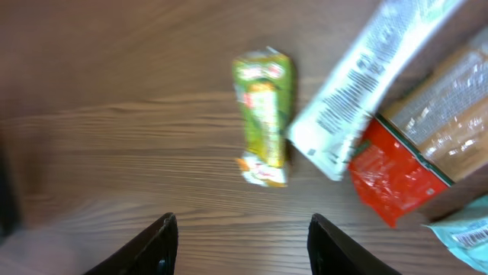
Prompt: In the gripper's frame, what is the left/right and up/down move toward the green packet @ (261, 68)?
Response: Move 1.8 centimeters right and 3.2 centimeters up.

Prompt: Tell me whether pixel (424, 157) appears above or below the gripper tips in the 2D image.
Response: Pixel (424, 157) appears above the gripper tips in the 2D image.

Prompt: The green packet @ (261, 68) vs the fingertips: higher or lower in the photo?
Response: The green packet @ (261, 68) is higher in the photo.

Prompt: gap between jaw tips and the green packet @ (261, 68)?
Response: 17.5 centimeters away.

